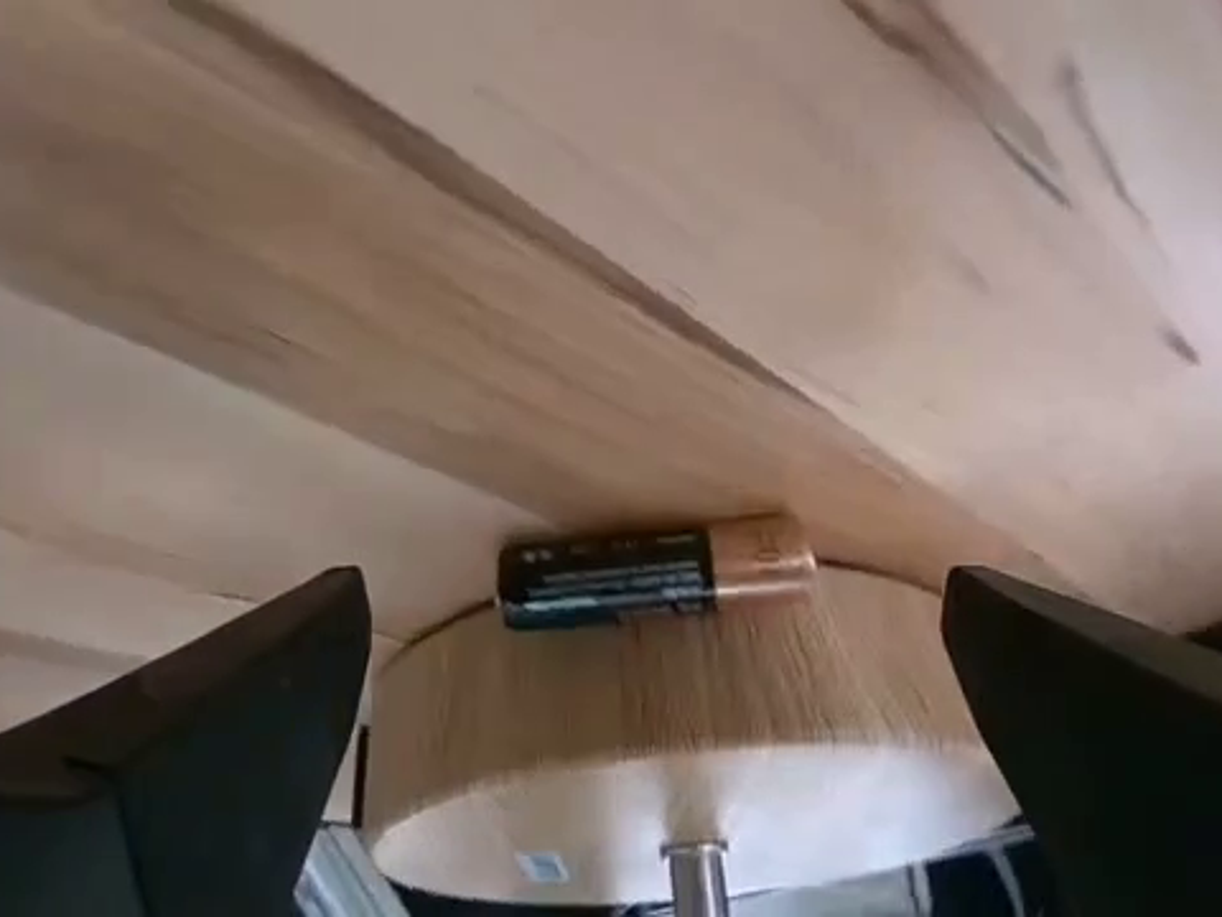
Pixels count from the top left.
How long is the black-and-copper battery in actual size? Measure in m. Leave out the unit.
0.052

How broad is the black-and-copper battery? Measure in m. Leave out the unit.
0.013

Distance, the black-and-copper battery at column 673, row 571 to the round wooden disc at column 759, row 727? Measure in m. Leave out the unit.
0.029

